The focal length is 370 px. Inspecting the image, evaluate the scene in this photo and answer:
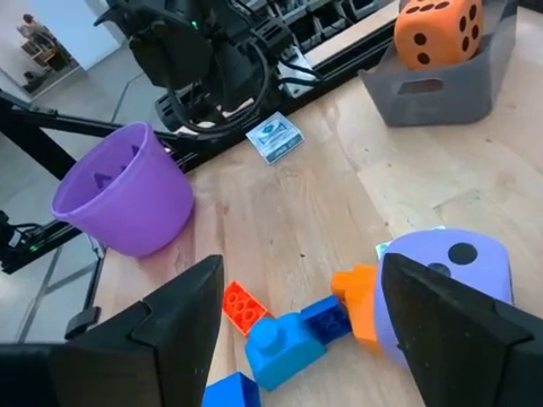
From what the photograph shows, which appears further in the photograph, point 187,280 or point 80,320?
point 80,320

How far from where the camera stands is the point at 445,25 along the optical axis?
0.429 metres

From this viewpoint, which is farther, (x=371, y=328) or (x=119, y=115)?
(x=119, y=115)

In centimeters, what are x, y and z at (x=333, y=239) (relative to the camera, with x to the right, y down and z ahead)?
(6.6, 3.9, 39.6)

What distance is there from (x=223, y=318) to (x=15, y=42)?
5.801 metres

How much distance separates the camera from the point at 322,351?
312mm

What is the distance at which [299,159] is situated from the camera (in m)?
0.519

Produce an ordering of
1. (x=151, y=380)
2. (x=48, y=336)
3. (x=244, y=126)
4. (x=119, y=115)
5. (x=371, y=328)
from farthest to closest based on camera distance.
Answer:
(x=119, y=115), (x=48, y=336), (x=244, y=126), (x=371, y=328), (x=151, y=380)

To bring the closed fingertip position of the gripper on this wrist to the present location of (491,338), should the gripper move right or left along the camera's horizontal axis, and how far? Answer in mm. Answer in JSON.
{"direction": "right", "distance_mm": 27}

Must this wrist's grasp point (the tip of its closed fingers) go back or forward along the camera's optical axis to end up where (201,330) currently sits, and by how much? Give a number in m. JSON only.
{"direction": "back", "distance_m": 0.028}

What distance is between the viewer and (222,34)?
0.385 metres

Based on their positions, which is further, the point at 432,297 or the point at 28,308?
the point at 28,308

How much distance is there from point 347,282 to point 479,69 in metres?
0.244

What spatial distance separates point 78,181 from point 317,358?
0.442 metres

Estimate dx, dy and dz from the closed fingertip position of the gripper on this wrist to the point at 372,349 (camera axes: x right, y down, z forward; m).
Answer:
(0.071, 0.097, 0.179)

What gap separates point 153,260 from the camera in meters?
0.531

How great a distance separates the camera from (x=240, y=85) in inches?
14.90

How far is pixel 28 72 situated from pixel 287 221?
19.077 ft

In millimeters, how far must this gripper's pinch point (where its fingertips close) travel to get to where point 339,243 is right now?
286

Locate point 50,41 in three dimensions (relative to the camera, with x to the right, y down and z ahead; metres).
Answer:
(-2.921, -2.143, 4.743)

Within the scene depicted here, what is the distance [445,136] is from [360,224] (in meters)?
0.143

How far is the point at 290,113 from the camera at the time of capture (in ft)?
2.015

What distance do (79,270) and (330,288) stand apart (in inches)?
99.06

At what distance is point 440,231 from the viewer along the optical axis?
0.816 ft

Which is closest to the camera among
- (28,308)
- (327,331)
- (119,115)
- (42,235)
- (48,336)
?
(327,331)

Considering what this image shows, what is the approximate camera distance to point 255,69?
378 mm

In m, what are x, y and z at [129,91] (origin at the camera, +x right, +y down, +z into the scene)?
(-1.549, -1.227, 3.950)
